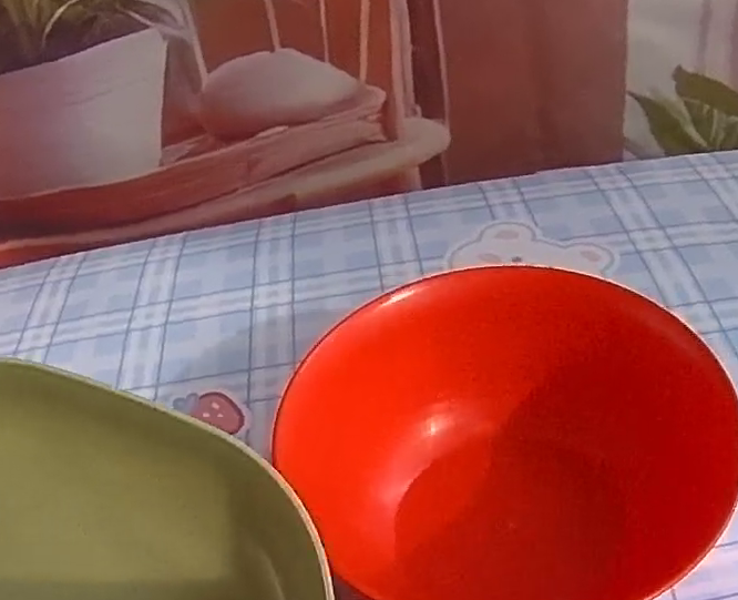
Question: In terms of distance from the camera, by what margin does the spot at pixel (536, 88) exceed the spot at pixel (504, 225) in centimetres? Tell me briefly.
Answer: by 13.6 cm

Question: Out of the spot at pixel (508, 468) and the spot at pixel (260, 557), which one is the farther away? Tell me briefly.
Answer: It's the spot at pixel (508, 468).

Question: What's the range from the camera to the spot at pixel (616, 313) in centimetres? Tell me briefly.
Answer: 22.9 cm.

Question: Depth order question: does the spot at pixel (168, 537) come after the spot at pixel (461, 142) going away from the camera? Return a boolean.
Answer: false

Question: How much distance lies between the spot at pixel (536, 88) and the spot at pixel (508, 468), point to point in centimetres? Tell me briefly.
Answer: Somewhere around 30.7 cm.

